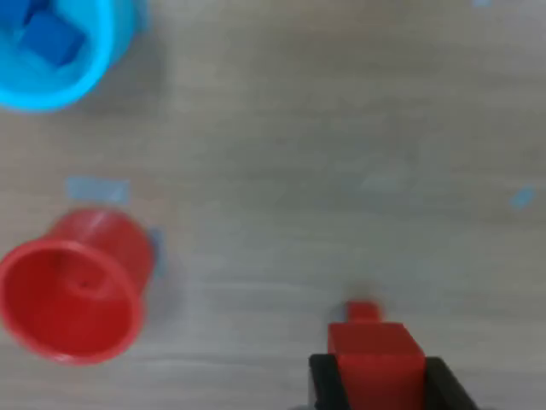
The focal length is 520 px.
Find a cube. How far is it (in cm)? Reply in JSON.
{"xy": [55, 40], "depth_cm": 31.0}
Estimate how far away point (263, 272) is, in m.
0.40
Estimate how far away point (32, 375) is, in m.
0.45
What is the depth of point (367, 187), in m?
0.37
